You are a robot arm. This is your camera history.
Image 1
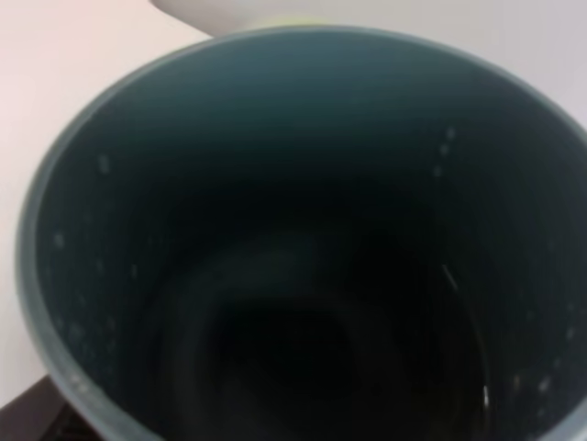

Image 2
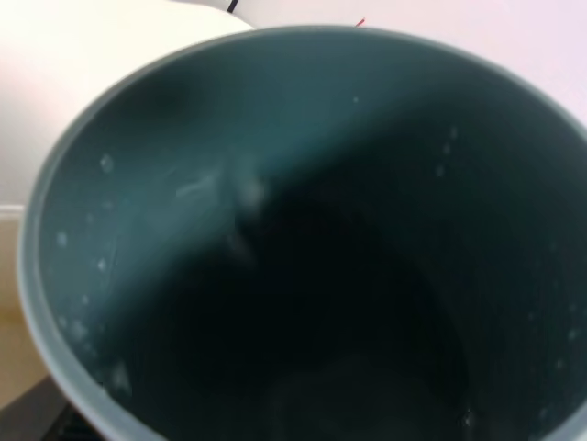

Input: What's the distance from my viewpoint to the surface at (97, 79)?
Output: Approximately 0.292 m.
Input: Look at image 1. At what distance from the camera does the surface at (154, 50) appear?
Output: Roughly 0.456 m from the viewpoint.
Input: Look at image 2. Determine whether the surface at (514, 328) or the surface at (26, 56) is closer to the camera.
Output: It looks like the surface at (514, 328) is nearer.
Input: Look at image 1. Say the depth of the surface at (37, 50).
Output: 0.448 m or so.
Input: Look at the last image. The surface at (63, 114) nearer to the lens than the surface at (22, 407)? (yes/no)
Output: No.
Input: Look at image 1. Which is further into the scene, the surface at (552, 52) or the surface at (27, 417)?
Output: It would be the surface at (552, 52).
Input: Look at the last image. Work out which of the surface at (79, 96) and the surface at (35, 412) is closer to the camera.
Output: The surface at (35, 412) sits closer.
